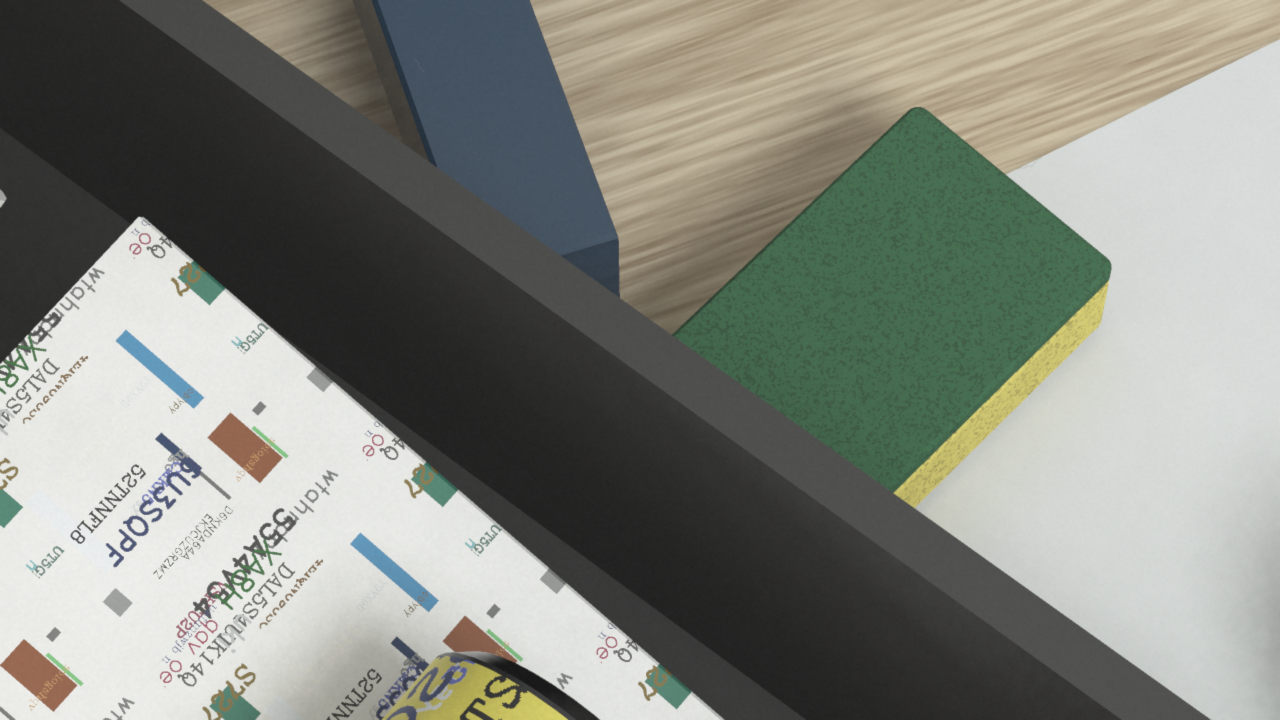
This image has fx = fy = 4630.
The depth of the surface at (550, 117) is 40.3 inches.
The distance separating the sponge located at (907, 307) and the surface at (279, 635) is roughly 6.9 inches.
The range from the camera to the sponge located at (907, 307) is 39.9 inches.
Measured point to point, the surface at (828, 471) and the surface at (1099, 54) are 8.3 inches apart.
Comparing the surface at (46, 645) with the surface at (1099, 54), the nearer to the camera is the surface at (46, 645).
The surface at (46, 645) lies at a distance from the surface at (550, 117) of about 7.4 inches.
